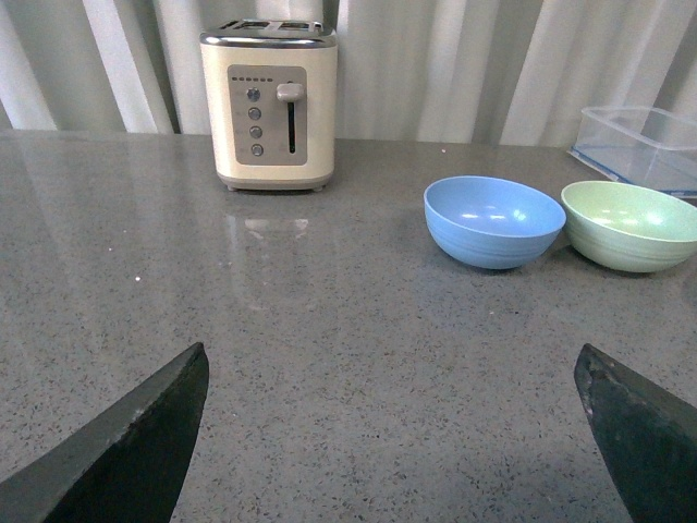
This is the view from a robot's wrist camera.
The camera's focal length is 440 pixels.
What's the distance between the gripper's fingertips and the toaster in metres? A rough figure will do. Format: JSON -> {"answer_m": 0.44}
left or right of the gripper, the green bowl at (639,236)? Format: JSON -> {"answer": "right"}
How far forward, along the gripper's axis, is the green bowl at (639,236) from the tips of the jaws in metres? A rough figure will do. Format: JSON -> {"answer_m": 0.26}
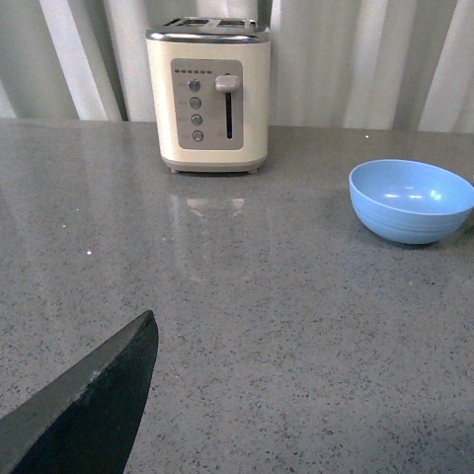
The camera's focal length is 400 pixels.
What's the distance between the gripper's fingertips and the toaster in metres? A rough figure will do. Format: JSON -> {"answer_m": 0.44}
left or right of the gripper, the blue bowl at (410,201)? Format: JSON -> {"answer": "right"}
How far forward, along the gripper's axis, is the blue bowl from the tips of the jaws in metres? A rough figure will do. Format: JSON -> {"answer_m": 0.36}
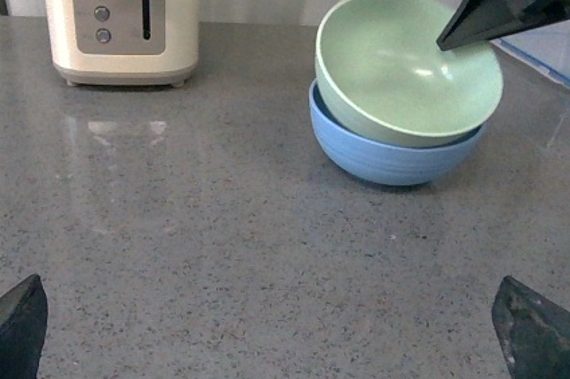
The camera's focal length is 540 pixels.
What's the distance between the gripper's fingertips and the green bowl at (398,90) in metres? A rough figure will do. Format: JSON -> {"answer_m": 0.39}
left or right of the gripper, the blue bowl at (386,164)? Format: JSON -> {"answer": "right"}
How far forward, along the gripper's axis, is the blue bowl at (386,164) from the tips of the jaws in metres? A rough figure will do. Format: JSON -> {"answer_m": 0.26}
